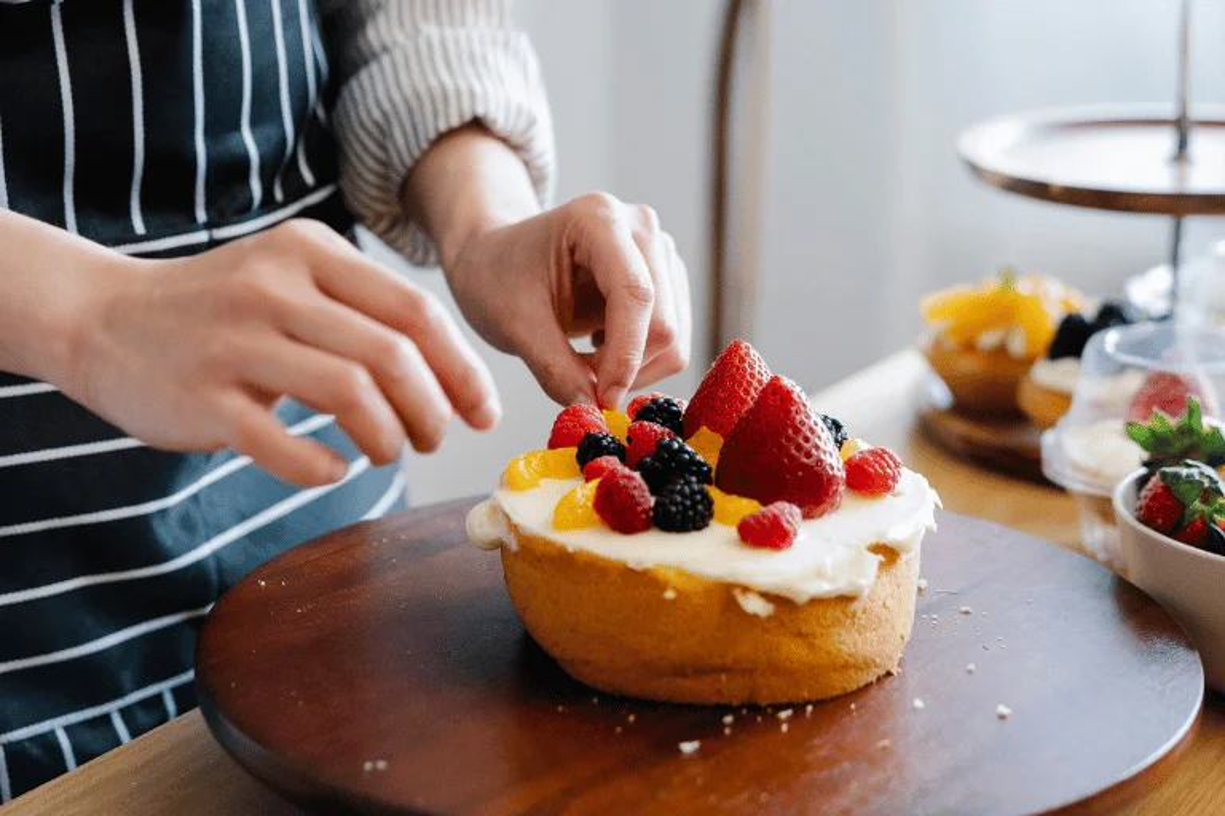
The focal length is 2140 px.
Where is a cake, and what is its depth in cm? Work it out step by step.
Position in the image: (713, 545)
Edges: (468, 526), (917, 558)
Apparent size = √((917 - 468)² + (558 - 526)²) = 450 px
Physical size ≈ 14.8 cm
Depth = focal length × physical size / apparent size = 2140 × 14.8 / 450 = 70.4 cm
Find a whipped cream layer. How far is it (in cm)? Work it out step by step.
Position in the image: (723, 550)
Edges: (468, 531), (917, 544)
Apparent size = √((917 - 468)² + (544 - 531)²) = 449 px
Physical size ≈ 14.7 cm
Depth = focal length × physical size / apparent size = 2140 × 14.7 / 449 = 70.1 cm
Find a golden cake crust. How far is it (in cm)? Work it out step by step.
Position in the image: (704, 628)
Edges: (515, 609), (902, 647)
Apparent size = √((902 - 515)² + (647 - 609)²) = 389 px
Physical size ≈ 12.6 cm
Depth = focal length × physical size / apparent size = 2140 × 12.6 / 389 = 69.3 cm
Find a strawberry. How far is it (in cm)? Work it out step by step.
Position in the image: (783, 453)
Edges: (750, 408), (827, 512)
Apparent size = √((827 - 750)² + (512 - 408)²) = 129 px
Physical size ≈ 4.3 cm
Depth = focal length × physical size / apparent size = 2140 × 4.3 / 129 = 71.3 cm
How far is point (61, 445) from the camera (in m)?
0.807
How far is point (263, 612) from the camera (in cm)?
74.3
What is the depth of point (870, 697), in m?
0.695
